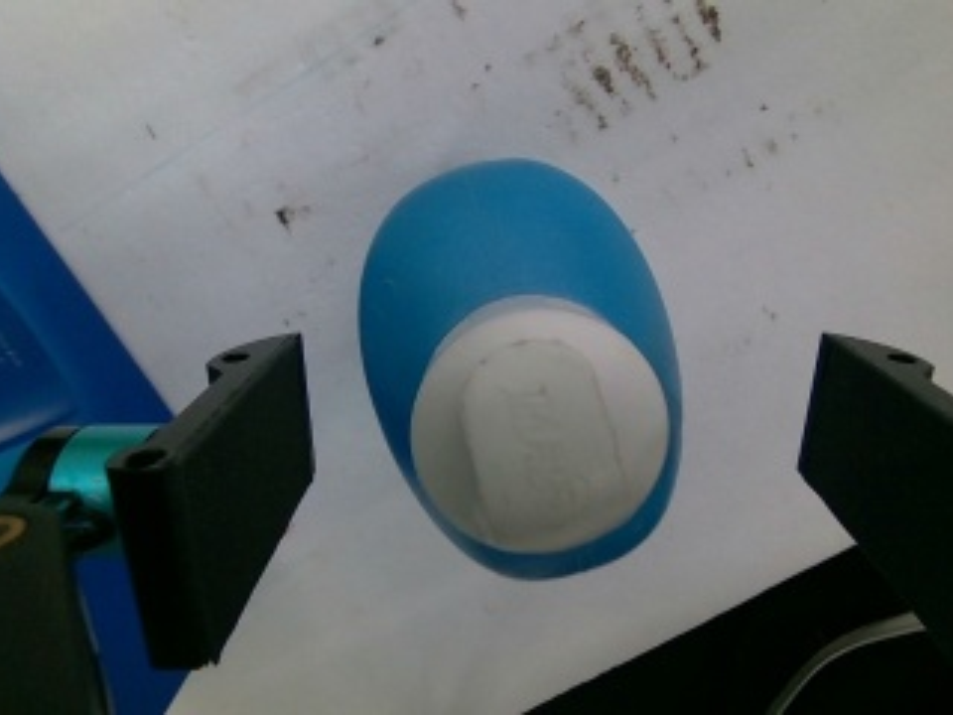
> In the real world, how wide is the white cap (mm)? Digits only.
33
